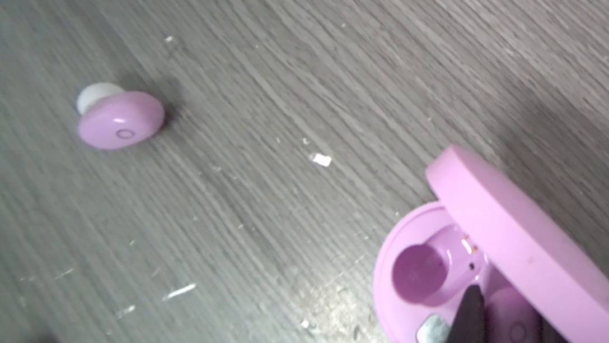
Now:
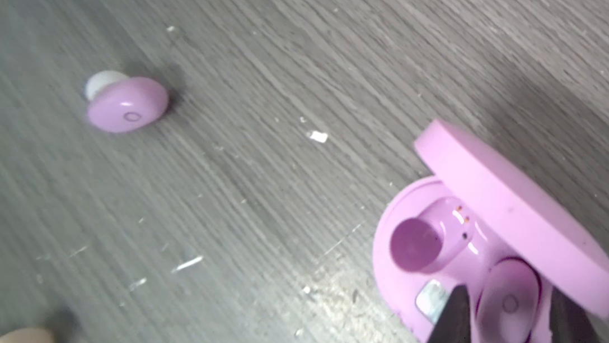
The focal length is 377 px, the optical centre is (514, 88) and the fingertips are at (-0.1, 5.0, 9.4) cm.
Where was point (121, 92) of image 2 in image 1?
[115, 108]
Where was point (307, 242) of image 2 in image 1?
[306, 273]
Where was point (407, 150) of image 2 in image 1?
[414, 177]
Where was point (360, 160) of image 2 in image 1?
[365, 186]
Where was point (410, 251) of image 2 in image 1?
[412, 279]
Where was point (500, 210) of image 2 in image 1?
[519, 260]
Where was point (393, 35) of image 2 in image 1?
[404, 54]
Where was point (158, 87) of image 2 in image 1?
[154, 102]
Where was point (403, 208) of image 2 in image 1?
[408, 234]
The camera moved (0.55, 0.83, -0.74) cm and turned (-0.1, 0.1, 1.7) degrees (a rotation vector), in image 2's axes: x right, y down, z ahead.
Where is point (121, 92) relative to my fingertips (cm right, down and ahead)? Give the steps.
Match in image 1: (115, 108)
Lens distortion: small
Without the rotation = (115, 108) rotated by (0.1, -0.1, -1.7) degrees = (114, 119)
Parallax in y = 119 - 92 = 27 px
Pixels from centre = 119 - 88 = 31 px
Depth = (focal length * move down - pixels from centre * move ahead) / parallax = (377 * 0.83 - 31 * (-0.74)) / 27 = (312.91 - (-22.94)) / 27 = 335.85 / 27 = 12.4 cm
Right of the camera = (x - centre x) * depth / focal length = (121 - 514) * 12.4 / 377 = -12.9 cm
Down from the camera = (y - centre y) * depth / focal length = (92 - 88) * 12.4 / 377 = 0.1 cm
Offset = (right, down, depth) - fingertips = (-12.9, 0.1, 12.4) - (-0.1, 5.0, 9.4) = (-12.8, -4.9, 3.0) cm
Between the fingers? no
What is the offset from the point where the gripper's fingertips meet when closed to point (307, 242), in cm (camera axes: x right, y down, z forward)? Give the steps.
Match in image 1: (306, 273)
Lens distortion: small
Without the rotation = (306, 273) rotated by (0.1, -0.1, -1.7) degrees = (311, 278)
Parallax in y = 278 - 242 = 36 px
Pixels from centre = 278 - 88 = 190 px
Depth = (focal length * move down - pixels from centre * move ahead) / parallax = (377 * 0.83 - 190 * (-0.74)) / 36 = (312.91 - (-140.6)) / 36 = 453.51 / 36 = 12.6 cm
Right of the camera ~ -6.9 cm
Down from the camera ~ 4.8 cm
Offset = (right, down, depth) - fingertips = (-6.9, 4.8, 12.6) - (-0.1, 5.0, 9.4) = (-6.8, -0.2, 3.2) cm
Between the fingers? no
